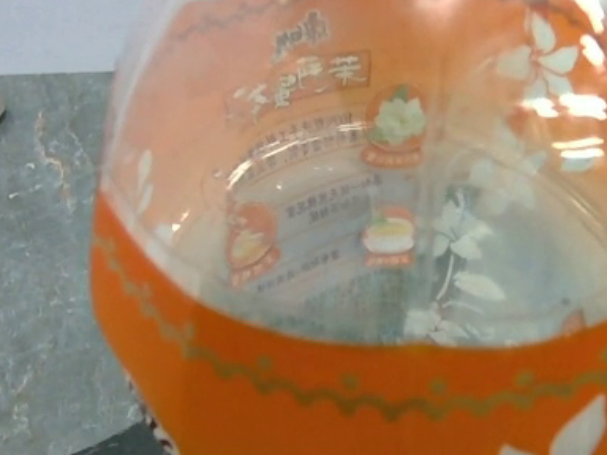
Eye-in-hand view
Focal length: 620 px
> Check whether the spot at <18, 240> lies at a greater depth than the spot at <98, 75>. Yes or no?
No
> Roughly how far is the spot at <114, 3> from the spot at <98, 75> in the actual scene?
It's about 8.7 cm.
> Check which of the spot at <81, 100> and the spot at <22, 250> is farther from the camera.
It's the spot at <81, 100>.
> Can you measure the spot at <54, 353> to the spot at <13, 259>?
Straight line: 12.4 cm.
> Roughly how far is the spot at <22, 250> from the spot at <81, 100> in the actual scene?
They're about 24.6 cm apart.
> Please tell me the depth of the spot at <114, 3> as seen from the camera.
I'd estimate 81.0 cm.
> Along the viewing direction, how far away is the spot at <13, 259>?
About 60.0 cm.
